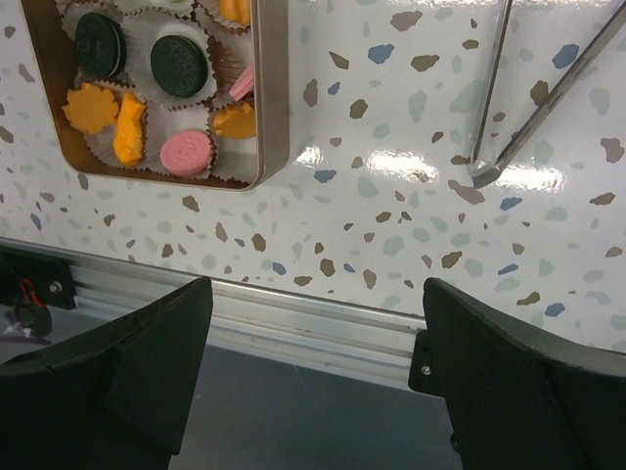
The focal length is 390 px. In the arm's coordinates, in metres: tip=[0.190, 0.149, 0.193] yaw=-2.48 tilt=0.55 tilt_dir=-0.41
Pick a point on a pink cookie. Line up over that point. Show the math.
Pink cookie: at (188, 152)
Where the gripper would land: (383, 178)
Error right in the image ~ -0.162 m
Error up in the image ~ 0.018 m
Image right, in the arm's axes = (cos(yaw), sin(yaw)) = (cos(-2.48), sin(-2.48)) = (-0.789, -0.614)
Image up, in the arm's axes = (-sin(yaw), cos(yaw)) = (0.614, -0.789)
Move = error right * image right + error up * image up = -0.162 * (-0.789, -0.614) + 0.018 * (0.614, -0.789) = (0.139, 0.085) m
Target = tip + move = (0.190, 0.149) + (0.139, 0.085) = (0.329, 0.234) m
Length of the move = sqrt(0.139**2 + 0.085**2) = 0.163 m
Lined up to begin with (within 0.02 m)? 0.163 >= 0.02, so no
